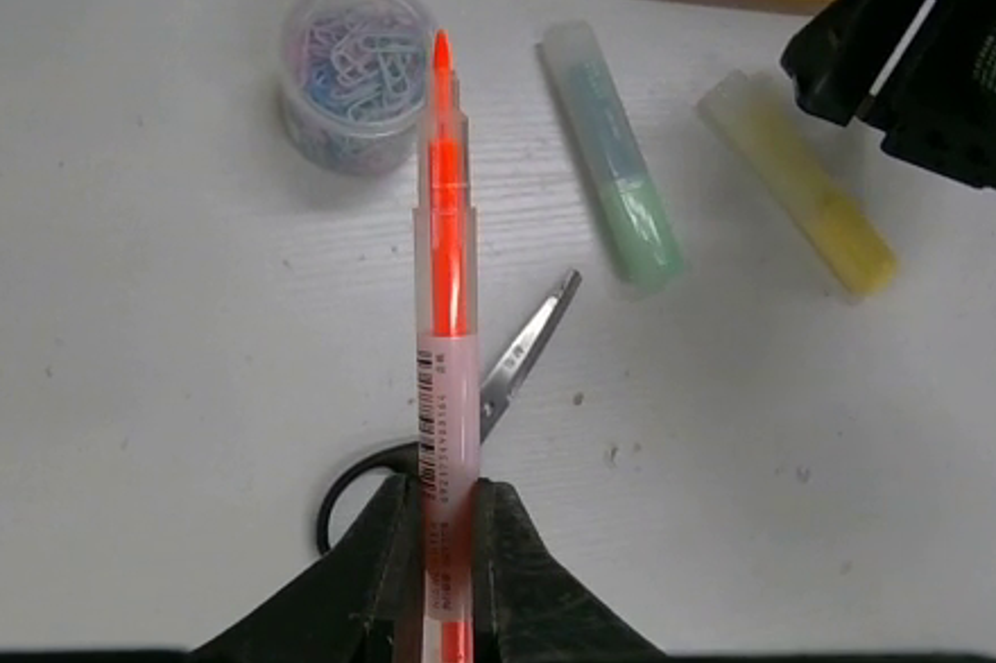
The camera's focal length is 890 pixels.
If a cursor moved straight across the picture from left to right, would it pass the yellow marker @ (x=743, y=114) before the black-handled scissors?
no
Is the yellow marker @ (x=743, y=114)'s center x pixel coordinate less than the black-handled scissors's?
no
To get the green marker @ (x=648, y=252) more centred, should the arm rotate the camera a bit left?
no
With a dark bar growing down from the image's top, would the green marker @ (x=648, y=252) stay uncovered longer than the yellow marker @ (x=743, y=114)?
yes
